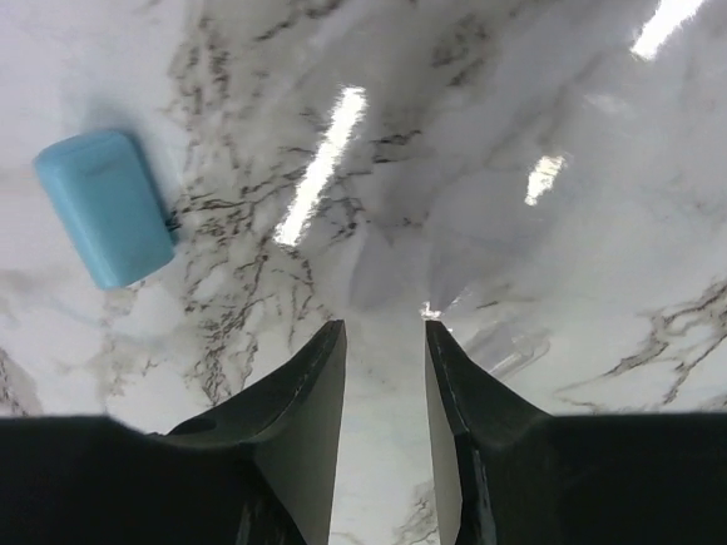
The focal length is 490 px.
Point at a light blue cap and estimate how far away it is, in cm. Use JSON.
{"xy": [104, 207], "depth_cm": 12.8}
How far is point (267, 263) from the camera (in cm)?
15.3
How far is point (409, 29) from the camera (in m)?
0.109
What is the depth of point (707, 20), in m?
0.101
